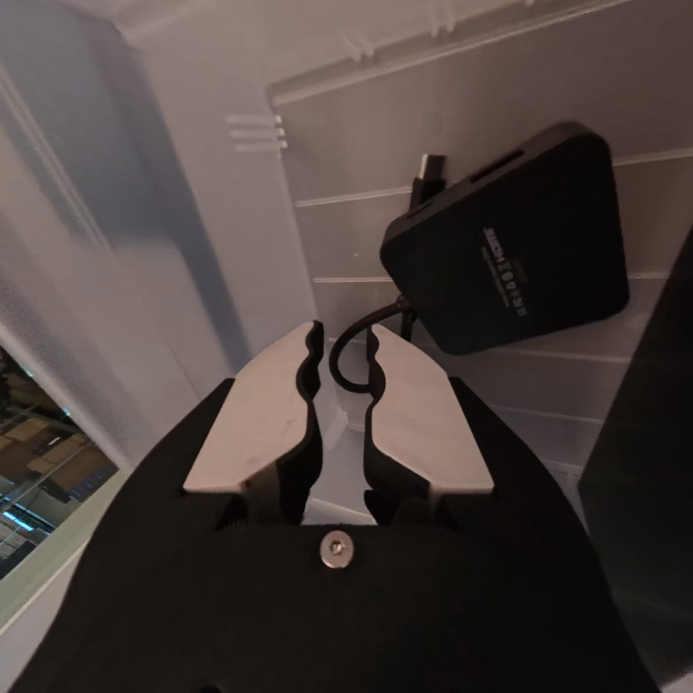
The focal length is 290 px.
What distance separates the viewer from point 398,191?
11.0 centimetres

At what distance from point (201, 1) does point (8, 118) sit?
14.5 cm

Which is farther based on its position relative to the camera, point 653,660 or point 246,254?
point 246,254

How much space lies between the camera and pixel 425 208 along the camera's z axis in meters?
0.10

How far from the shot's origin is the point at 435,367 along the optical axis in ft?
0.32

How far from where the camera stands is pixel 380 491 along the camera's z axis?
0.243 ft

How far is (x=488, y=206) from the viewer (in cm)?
8.2

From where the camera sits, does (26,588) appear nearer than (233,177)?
No

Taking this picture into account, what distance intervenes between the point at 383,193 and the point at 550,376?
106mm

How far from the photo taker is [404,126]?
0.10 meters

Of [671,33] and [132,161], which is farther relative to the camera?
[132,161]

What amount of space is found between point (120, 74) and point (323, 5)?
0.309ft

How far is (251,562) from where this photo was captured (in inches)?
1.90

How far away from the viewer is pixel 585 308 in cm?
9.3

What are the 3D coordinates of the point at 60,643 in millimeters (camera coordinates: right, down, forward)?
(-42, 44, 43)

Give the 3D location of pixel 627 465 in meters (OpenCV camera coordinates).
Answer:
(0.103, 0.044, 0.106)

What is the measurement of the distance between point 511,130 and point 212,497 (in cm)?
12.9

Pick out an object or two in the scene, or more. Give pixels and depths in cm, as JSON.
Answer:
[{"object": "black switch", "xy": [506, 240], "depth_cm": 8.6}, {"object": "translucent bin", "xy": [375, 112], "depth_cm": 9.9}]
